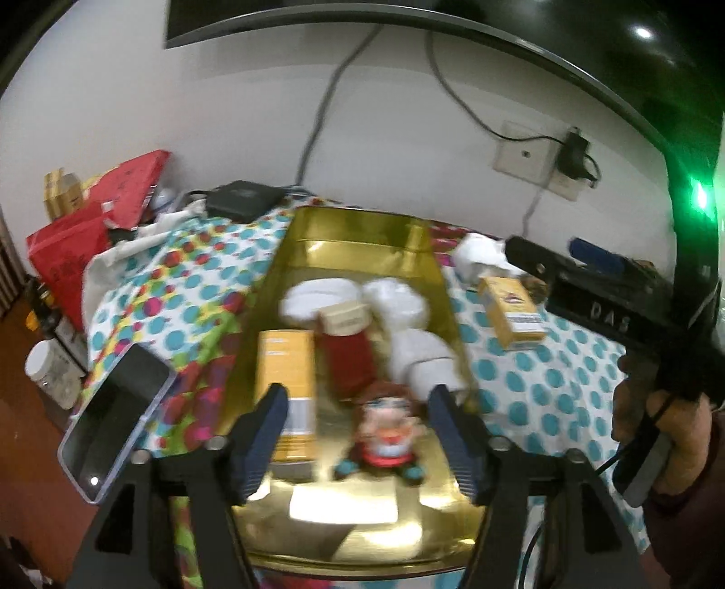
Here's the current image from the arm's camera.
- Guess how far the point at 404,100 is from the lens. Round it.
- 31 centimetres
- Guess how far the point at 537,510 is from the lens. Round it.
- 15 centimetres
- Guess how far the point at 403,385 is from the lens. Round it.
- 19 centimetres
